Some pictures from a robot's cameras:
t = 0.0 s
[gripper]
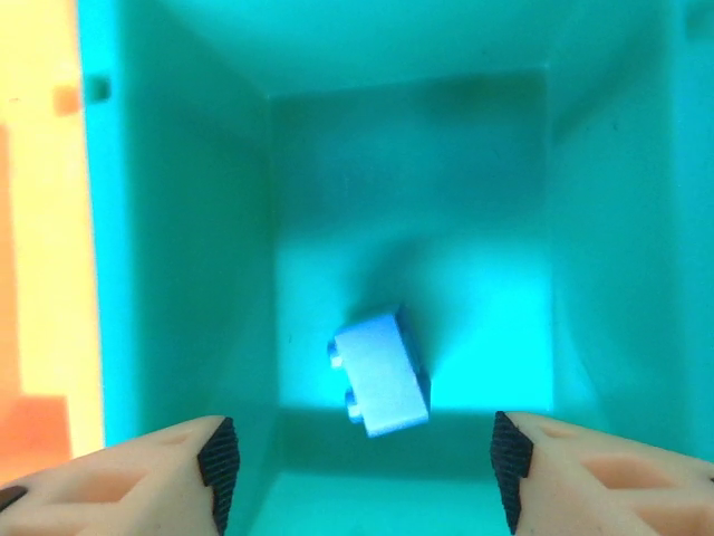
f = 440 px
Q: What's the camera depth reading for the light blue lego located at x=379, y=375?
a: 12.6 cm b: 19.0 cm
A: a
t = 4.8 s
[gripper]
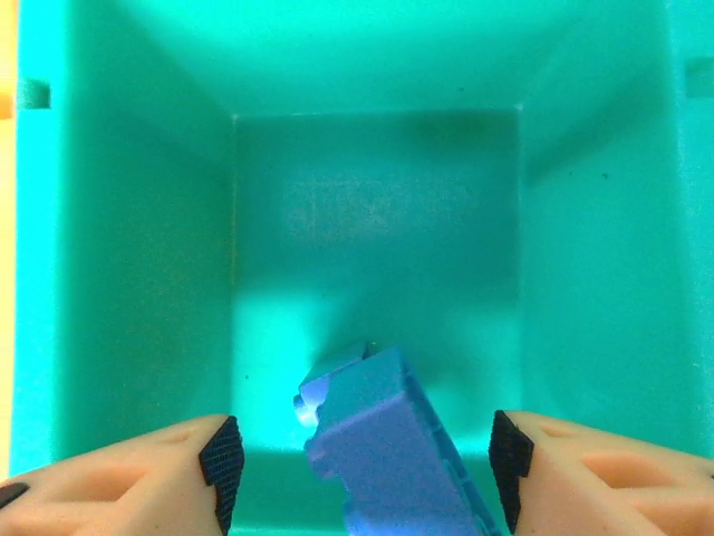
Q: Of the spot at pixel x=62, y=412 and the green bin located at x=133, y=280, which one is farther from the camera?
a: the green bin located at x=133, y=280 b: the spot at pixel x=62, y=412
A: a
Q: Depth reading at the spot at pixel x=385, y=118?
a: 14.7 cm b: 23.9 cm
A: a
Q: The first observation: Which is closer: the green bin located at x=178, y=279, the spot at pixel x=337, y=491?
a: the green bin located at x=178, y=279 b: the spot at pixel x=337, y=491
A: a
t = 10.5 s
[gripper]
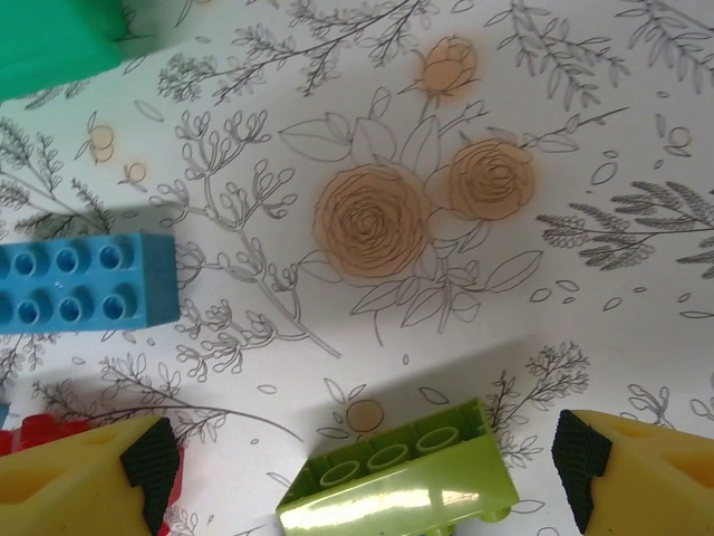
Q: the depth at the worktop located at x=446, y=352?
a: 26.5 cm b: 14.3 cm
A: b
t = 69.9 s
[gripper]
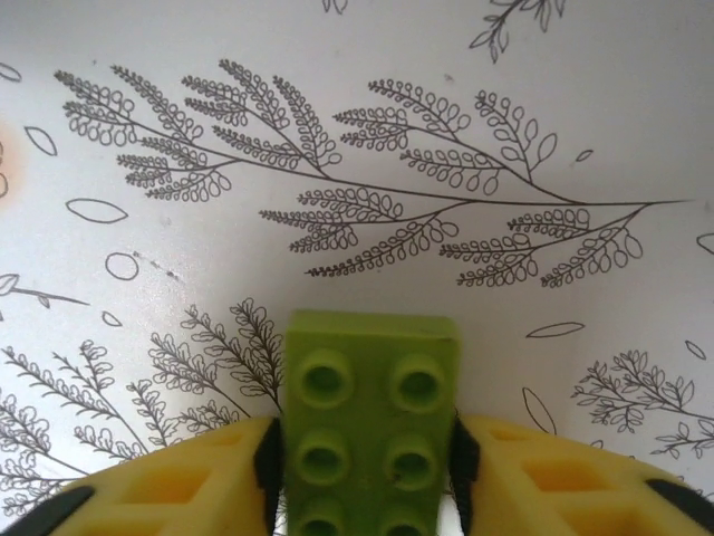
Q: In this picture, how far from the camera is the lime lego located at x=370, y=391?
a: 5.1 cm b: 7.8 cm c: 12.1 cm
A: b
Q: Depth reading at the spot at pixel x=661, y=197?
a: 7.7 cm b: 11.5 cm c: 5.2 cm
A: a
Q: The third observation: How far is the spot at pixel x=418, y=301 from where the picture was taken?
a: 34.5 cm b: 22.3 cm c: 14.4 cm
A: c
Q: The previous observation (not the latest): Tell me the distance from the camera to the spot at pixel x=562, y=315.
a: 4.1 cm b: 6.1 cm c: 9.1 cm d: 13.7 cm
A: d
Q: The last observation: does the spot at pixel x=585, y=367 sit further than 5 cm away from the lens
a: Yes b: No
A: a
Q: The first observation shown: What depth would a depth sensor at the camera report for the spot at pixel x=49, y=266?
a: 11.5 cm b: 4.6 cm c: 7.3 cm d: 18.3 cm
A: d
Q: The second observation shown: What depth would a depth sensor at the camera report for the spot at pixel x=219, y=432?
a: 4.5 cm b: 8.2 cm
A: b
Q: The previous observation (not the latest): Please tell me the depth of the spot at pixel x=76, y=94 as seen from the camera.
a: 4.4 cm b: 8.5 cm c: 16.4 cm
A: c
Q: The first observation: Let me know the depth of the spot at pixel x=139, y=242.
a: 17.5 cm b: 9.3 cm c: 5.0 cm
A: b
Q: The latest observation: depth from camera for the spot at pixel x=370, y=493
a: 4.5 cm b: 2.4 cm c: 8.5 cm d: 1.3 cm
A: c
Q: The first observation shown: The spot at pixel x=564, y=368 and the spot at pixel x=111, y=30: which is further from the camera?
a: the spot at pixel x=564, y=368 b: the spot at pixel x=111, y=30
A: a
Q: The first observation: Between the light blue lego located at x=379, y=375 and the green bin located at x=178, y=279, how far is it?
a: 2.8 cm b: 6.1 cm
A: b
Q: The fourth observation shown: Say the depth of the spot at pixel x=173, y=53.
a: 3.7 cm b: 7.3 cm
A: b
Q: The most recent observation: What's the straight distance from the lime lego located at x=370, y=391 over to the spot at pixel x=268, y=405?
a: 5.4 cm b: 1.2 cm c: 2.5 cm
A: c
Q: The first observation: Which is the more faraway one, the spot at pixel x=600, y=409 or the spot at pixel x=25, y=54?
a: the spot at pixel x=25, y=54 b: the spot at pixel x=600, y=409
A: a
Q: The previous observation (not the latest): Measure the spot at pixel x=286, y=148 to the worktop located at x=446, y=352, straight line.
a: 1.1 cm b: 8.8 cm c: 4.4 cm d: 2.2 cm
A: b
